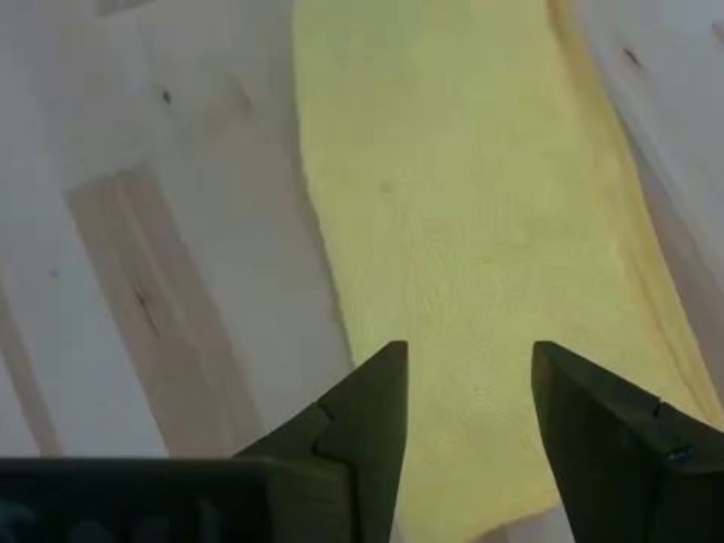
Question: Determine the axial distance between the fingertips and the yellow towel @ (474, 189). (in inches)
Answer: 5.4

Question: What's the lateral misalignment of the yellow towel relative to the jaws? (in inches)
Answer: right: 0.5

Question: In the wrist camera image, does the gripper need to move up or down to point straight at the yellow towel?
Answer: up

